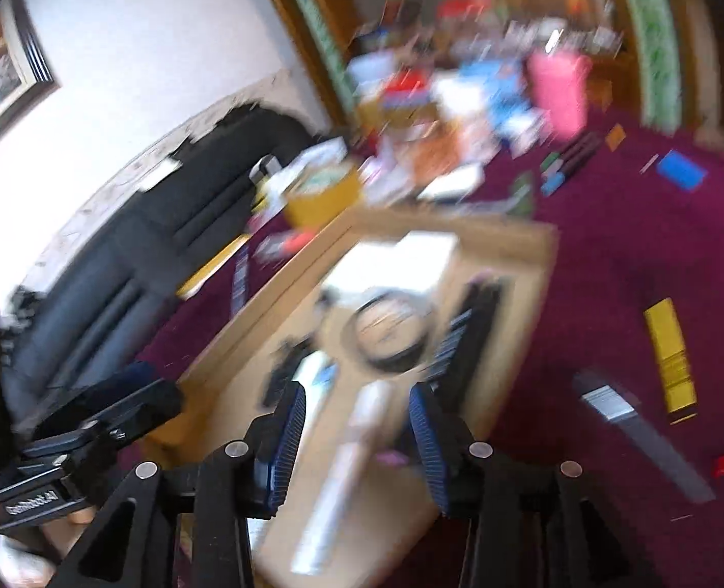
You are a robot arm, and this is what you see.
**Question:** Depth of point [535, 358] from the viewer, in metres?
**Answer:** Around 0.177 metres.

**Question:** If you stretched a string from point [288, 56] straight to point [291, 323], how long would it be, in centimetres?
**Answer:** Roughly 188.5 centimetres.

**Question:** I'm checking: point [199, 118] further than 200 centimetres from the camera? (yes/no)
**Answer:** No

